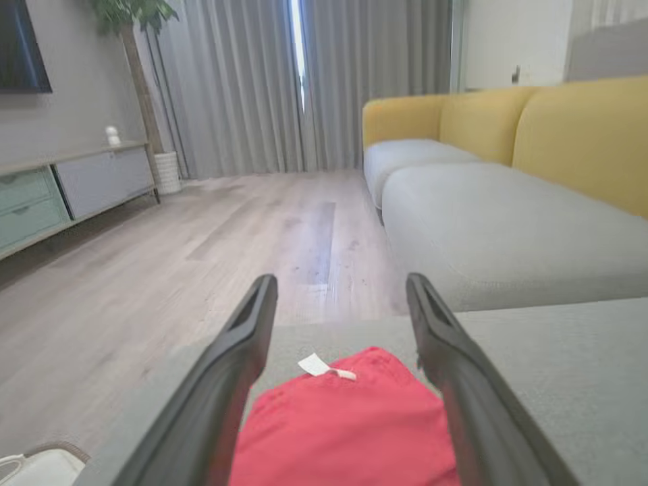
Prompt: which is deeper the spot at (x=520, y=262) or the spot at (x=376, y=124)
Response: The spot at (x=376, y=124).

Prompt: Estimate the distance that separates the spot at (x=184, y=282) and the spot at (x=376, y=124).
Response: Approximately 200 cm.

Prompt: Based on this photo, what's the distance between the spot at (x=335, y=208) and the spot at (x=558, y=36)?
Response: Approximately 151 cm.

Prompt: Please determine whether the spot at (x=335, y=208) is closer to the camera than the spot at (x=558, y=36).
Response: No.

